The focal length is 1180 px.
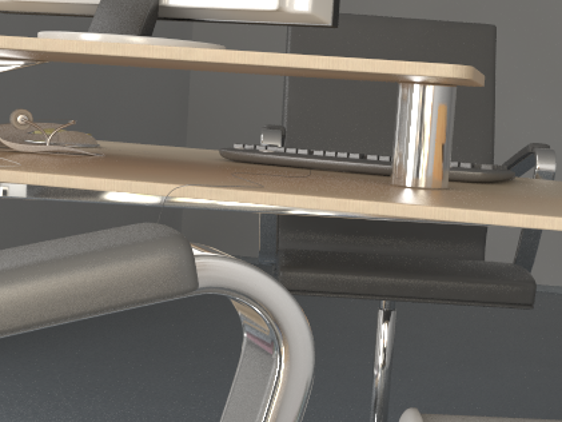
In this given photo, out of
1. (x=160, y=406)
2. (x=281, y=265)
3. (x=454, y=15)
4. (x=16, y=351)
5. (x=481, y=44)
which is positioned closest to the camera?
(x=281, y=265)

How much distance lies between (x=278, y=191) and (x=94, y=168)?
0.95 ft

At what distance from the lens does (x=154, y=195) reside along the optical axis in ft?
4.93

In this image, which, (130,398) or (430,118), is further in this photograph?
(130,398)

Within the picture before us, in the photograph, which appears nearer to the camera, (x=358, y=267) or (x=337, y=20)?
(x=337, y=20)

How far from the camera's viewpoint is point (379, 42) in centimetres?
273

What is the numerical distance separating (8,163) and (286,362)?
1.16m

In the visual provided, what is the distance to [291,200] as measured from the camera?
4.44 ft

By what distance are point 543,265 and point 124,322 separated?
2.39m

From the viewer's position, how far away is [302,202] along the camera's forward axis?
53.1 inches

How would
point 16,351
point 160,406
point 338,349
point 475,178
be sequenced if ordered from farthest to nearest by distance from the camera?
1. point 338,349
2. point 16,351
3. point 160,406
4. point 475,178

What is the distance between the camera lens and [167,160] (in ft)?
6.01

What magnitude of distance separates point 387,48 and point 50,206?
2110mm

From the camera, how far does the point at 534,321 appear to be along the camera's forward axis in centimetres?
491

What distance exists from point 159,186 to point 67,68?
3.27m

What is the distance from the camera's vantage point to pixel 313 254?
2.28 meters

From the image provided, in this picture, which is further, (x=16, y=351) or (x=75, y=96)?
(x=75, y=96)

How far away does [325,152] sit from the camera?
1916 mm

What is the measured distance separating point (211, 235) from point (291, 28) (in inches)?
137

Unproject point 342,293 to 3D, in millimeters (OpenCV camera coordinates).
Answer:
(115, 153, 2199)

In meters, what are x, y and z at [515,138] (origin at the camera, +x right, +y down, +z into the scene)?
(1.15, -0.35, 5.77)

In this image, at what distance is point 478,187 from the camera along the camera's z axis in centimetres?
170

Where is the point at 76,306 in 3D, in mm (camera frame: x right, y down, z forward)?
(-68, 32, 393)
